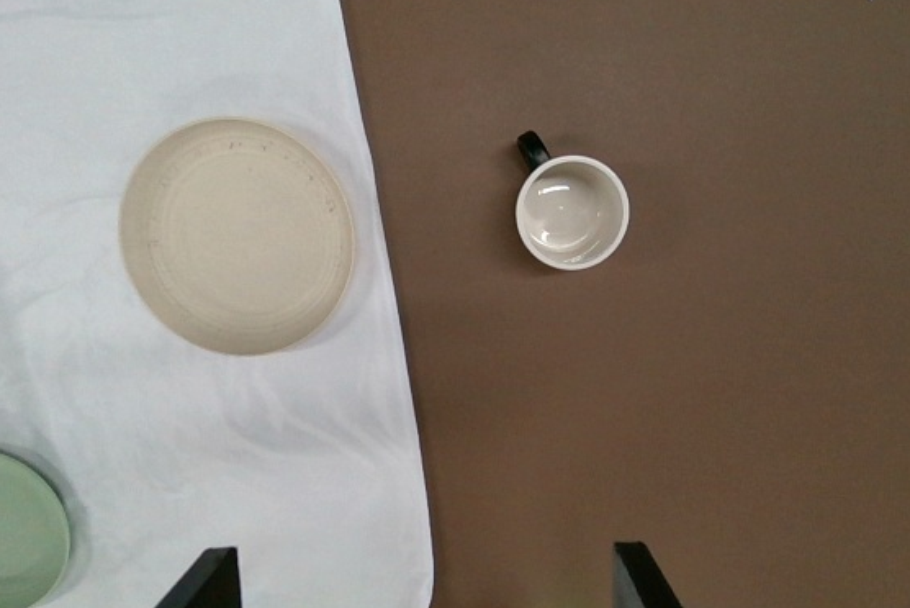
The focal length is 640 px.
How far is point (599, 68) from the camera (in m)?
0.58
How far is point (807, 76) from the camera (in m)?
0.58
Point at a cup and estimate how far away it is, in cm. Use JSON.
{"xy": [572, 204], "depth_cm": 60.9}
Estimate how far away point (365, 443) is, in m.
0.66
